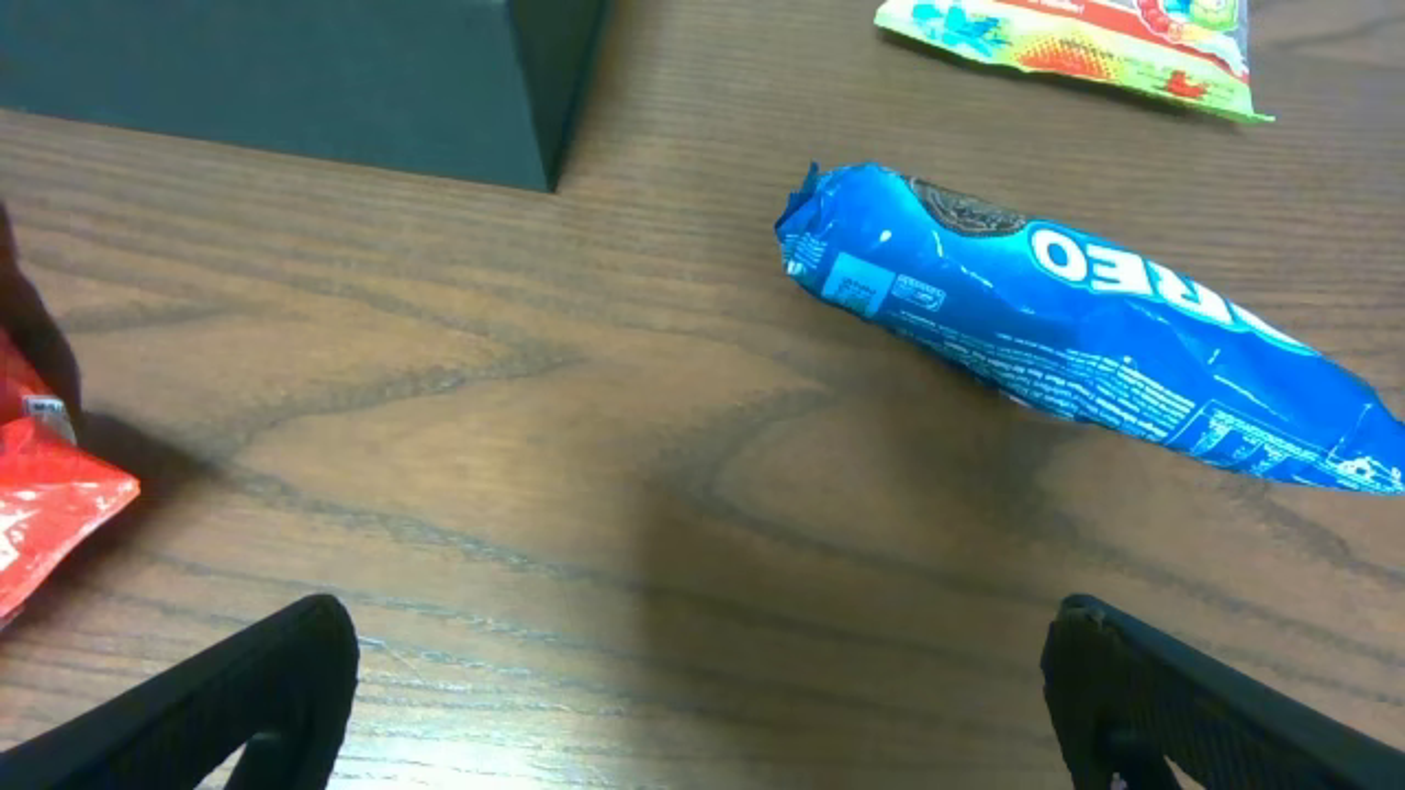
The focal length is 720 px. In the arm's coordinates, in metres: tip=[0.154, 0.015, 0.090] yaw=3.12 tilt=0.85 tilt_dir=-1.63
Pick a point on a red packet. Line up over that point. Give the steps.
Red packet: at (66, 492)
Spot straight below the gripper: (681, 679)
Offset right in the image ≈ -0.150 m
Offset up in the image ≈ 0.039 m
Image right, in the arm's axes = (cos(yaw), sin(yaw)) = (cos(3.12), sin(3.12)) = (-1.000, 0.022)
Image up, in the arm's axes = (-sin(yaw), cos(yaw)) = (-0.022, -1.000)
Move = offset right × image right + offset up × image up = -0.150 × (-1.000, 0.022) + 0.039 × (-0.022, -1.000) = (0.149, -0.042) m
New position = tip + move = (0.154, 0.015) + (0.149, -0.042) = (0.303, -0.027) m
Length of the move = √(0.149² + (-0.042)²) = 0.155 m
Lined up before moving (within 0.02 m)? 0.155 ≥ 0.02, so no
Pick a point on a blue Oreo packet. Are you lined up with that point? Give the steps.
Blue Oreo packet: at (1089, 330)
Spot straight below the gripper: (681, 679)
Offset right in the image ≈ 0.108 m
Offset up in the image ≈ 0.087 m
Image right, in the arm's axes = (cos(yaw), sin(yaw)) = (cos(3.12), sin(3.12)) = (-1.000, 0.022)
Image up, in the arm's axes = (-sin(yaw), cos(yaw)) = (-0.022, -1.000)
Move = offset right × image right + offset up × image up = 0.108 × (-1.000, 0.022) + 0.087 × (-0.022, -1.000) = (-0.110, -0.085) m
New position = tip + move = (0.154, 0.015) + (-0.110, -0.085) = (0.044, -0.070) m
Length of the move = √((-0.110)² + (-0.085)²) = 0.139 m
Lined up (within 0.02 m)? 0.139 ≥ 0.02, so no
